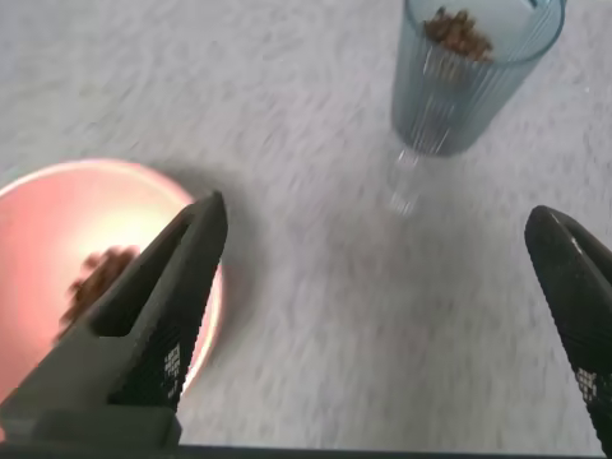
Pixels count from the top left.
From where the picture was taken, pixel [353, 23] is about 0.35 metres away.
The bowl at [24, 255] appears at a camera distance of 0.25 metres.
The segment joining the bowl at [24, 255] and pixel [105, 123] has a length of 0.12 metres.
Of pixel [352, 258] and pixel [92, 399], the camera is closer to pixel [92, 399].
